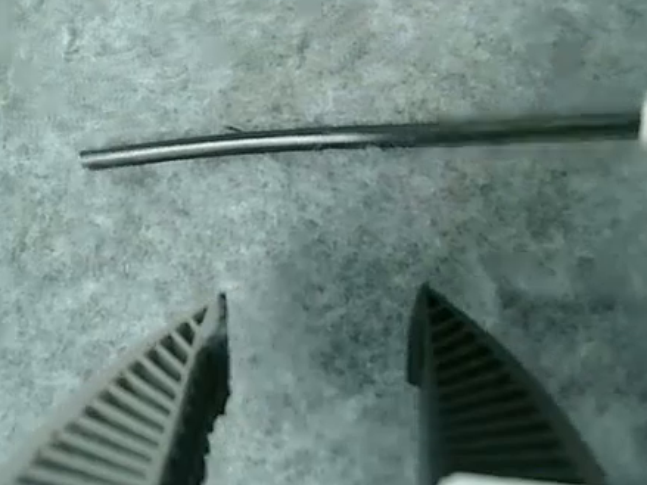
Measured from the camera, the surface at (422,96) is 0.142 m away.
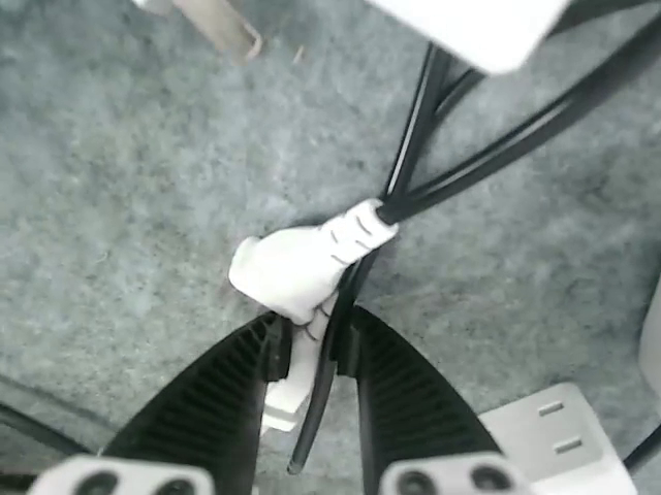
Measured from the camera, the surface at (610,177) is 0.100 m away.
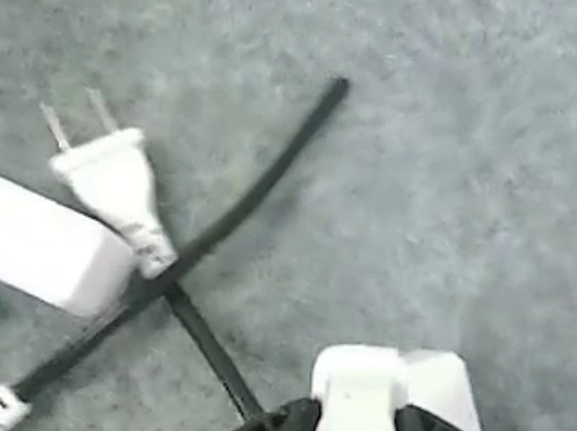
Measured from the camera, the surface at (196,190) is 0.234 m away.
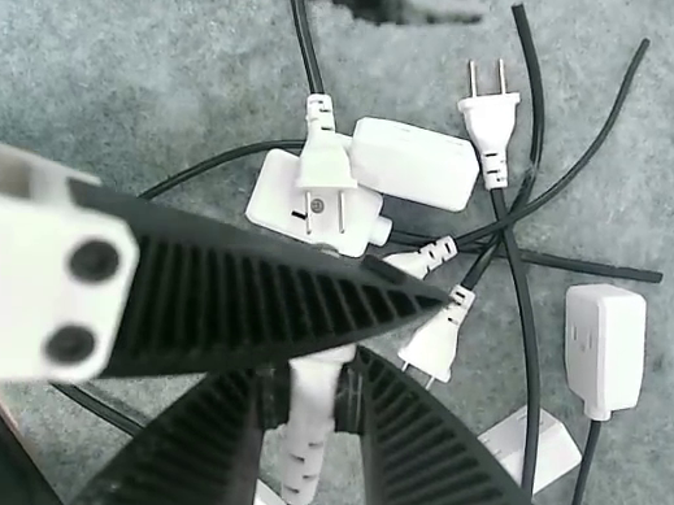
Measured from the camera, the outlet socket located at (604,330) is 0.231 m away.
